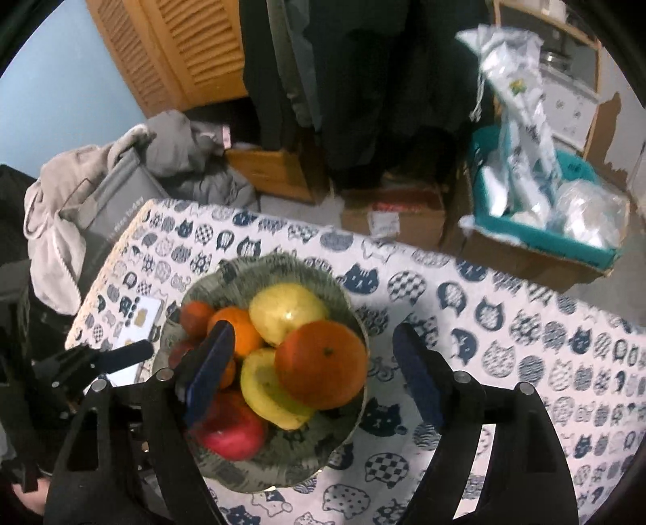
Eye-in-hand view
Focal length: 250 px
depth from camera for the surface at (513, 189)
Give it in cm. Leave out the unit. 32.2
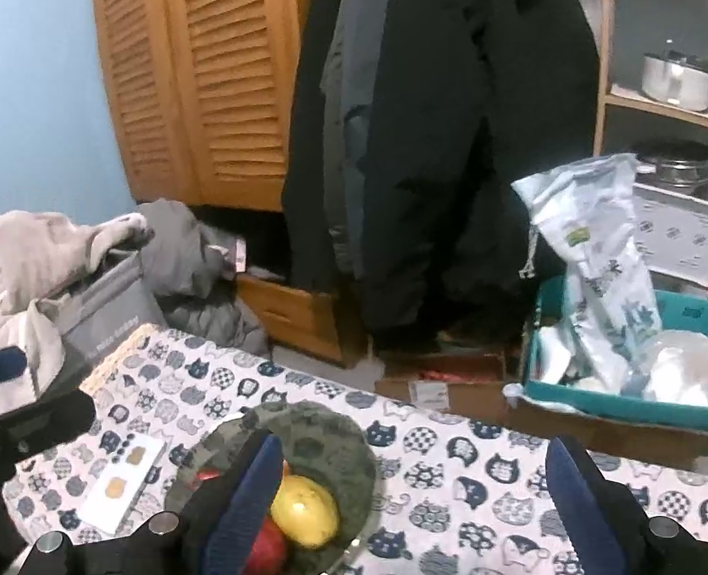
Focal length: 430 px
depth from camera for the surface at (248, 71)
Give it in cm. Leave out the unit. 78.0
